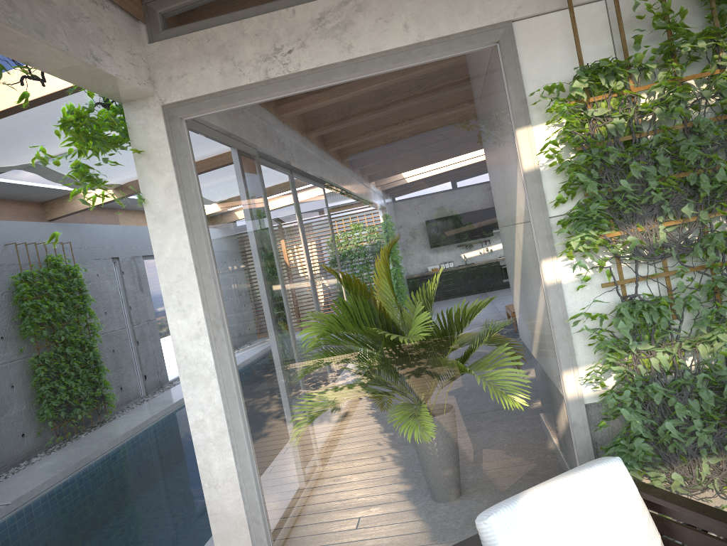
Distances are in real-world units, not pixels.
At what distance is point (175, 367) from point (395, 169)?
1029 cm

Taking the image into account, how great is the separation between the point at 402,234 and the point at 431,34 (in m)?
0.99

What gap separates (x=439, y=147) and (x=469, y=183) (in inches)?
9.3

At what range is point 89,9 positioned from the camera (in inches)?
109

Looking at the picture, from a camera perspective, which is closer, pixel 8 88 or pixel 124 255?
pixel 8 88

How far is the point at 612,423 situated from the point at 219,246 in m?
2.22

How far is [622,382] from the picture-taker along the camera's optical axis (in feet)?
9.78

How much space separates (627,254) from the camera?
3.05 m

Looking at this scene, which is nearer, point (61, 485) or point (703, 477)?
point (703, 477)

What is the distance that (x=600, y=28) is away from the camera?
3.01 meters

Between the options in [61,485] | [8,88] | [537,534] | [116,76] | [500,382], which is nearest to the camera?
[537,534]

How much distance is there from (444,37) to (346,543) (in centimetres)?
265

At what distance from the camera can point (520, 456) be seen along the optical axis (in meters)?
3.19

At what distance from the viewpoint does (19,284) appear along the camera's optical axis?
8048mm

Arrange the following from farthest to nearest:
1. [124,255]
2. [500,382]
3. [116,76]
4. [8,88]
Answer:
1. [124,255]
2. [8,88]
3. [500,382]
4. [116,76]

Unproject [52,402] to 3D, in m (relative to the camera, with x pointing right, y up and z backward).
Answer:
(-4.02, -1.67, -8.13)

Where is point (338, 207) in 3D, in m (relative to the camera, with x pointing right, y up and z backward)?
(-0.13, 0.34, -3.25)

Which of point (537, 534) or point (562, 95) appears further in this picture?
point (562, 95)

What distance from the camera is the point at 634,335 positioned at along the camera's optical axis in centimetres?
295

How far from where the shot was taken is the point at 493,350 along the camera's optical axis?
318cm

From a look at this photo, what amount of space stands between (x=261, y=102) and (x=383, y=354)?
1452 mm

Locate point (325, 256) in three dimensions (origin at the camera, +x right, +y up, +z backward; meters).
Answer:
(-0.20, 0.09, -3.27)

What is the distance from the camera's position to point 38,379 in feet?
26.5
